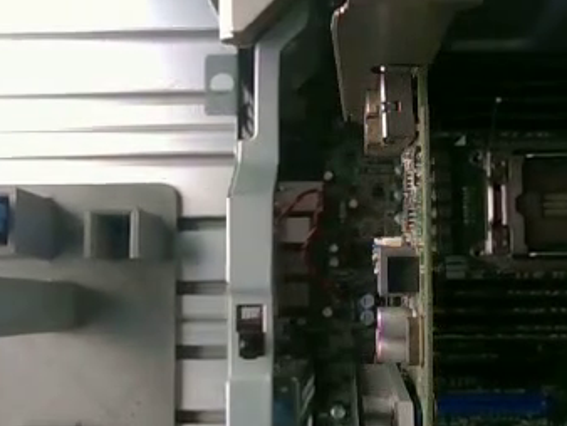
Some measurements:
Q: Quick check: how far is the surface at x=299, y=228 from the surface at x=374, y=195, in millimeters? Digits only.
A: 55
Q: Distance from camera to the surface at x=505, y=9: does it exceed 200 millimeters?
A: yes
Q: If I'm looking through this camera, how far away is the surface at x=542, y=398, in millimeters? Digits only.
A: 361
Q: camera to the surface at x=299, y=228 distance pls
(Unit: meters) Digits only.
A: 0.365
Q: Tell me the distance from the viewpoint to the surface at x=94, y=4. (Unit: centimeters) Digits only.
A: 45.0
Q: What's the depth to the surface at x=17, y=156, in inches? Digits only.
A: 17.4
